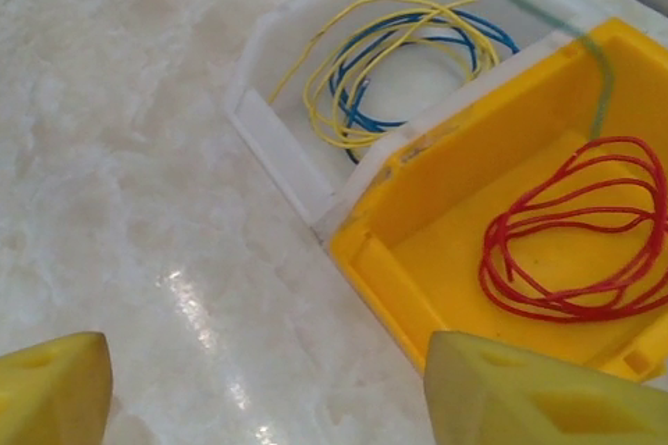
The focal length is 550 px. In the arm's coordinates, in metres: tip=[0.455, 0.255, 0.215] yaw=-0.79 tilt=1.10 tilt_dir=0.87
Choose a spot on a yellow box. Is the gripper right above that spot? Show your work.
Yellow box: at (405, 217)
Going straight down, the gripper lands: below the image
Offset right in the image: about 0.045 m
Offset up in the image: about 0.116 m
Image right, in the arm's axes = (cos(yaw), sin(yaw)) = (cos(-0.79), sin(-0.79)) = (0.704, -0.710)
Image up, in the arm's axes = (-sin(yaw), cos(yaw)) = (0.710, 0.704)
Move = offset right * image right + offset up * image up = 0.045 * (0.704, -0.710) + 0.116 * (0.710, 0.704) = (0.114, 0.050) m
New position = tip + move = (0.455, 0.255) + (0.114, 0.050) = (0.569, 0.305) m
Distance to move = sqrt(0.114^2 + 0.050^2) = 0.124 m
Lined up (within 0.02 m)? 0.124 >= 0.02, so no
